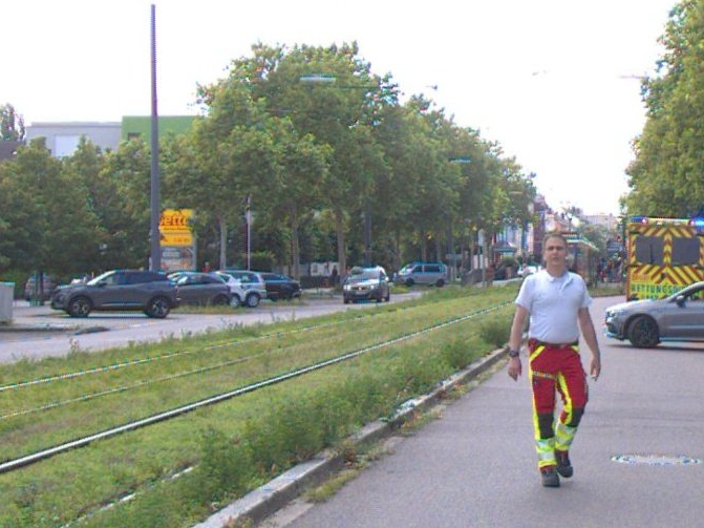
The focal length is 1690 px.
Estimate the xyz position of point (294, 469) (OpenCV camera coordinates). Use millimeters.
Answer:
(-398, 1376, 12013)

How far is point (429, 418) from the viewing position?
56.5ft

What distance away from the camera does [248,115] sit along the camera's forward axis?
77.7m

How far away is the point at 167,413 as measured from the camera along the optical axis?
741 inches

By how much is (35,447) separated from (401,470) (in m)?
3.70

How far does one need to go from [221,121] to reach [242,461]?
218ft

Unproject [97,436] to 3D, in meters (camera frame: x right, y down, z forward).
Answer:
(-2.33, 1.51, 16.02)

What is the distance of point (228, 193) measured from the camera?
74.8 meters

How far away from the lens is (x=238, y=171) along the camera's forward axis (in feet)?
246

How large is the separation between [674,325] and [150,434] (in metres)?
20.7

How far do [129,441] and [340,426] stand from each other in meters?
2.27

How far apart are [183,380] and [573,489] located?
12.2 m

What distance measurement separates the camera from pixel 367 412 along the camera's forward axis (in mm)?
15744

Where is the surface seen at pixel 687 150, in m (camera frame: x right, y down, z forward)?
(14.95, -4.81, 74.48)

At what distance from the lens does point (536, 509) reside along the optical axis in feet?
35.1

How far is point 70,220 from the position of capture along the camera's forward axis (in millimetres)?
74802

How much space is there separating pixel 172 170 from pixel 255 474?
6333cm

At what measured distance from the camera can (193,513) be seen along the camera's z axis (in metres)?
10.2
